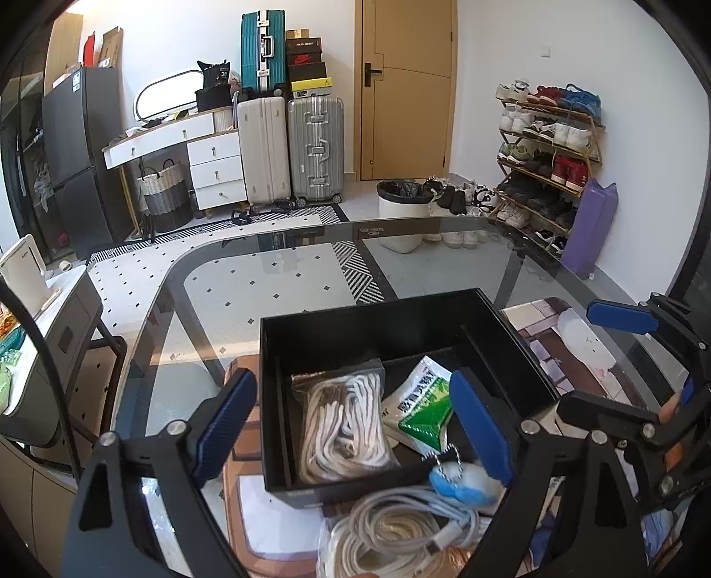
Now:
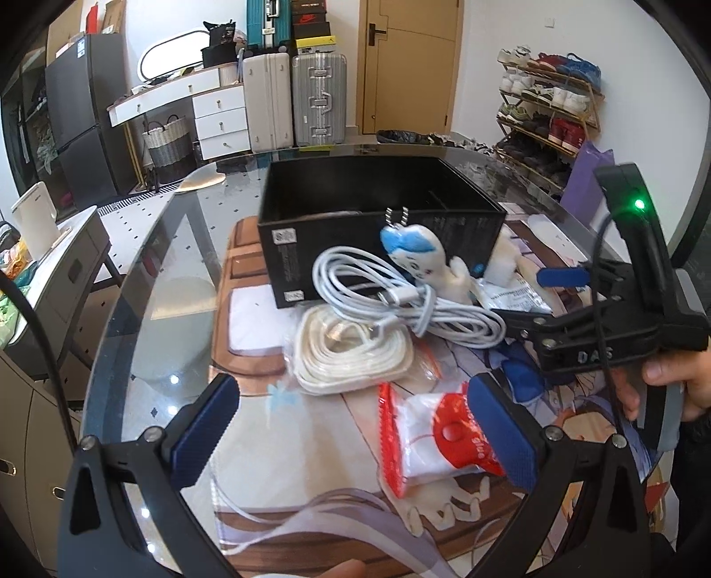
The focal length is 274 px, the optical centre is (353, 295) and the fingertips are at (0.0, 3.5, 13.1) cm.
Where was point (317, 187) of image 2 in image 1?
[325, 339]
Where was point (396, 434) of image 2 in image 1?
out of view
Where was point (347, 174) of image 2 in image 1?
[361, 322]
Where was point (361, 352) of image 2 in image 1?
[394, 569]
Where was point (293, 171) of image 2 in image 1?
[296, 328]
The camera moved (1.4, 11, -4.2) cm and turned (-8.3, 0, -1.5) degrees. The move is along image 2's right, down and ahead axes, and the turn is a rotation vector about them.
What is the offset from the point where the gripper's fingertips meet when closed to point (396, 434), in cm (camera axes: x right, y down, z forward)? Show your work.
In image 1: out of view, so can't triangulate
Estimated depth ≈ 12.3 cm
Right of the camera ≈ 2.1 cm
Down from the camera ≈ 6.9 cm
From the fingertips = (right, down, depth) - fingertips = (2.1, 6.9, 12.3) - (0.0, 3.5, 13.1) = (2.1, 3.4, -0.8) cm
If I closed now, would that point be between the fingertips? no
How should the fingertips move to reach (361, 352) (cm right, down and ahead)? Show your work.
In image 1: (394, 569)
Lens distortion: too large to triangulate
Estimated depth ≈ 15.8 cm
Right of the camera = (x - centre x) · depth / focal length = (361 - 353) · 15.8 / 274 = 0.5 cm
Down from the camera = (y - centre y) · depth / focal length = (352 - 295) · 15.8 / 274 = 3.3 cm
From the fingertips = (right, down, depth) - fingertips = (0.5, 3.3, 15.8) - (0.0, 3.5, 13.1) = (0.5, -0.2, 2.7) cm
If I closed now, would that point be between the fingertips? no
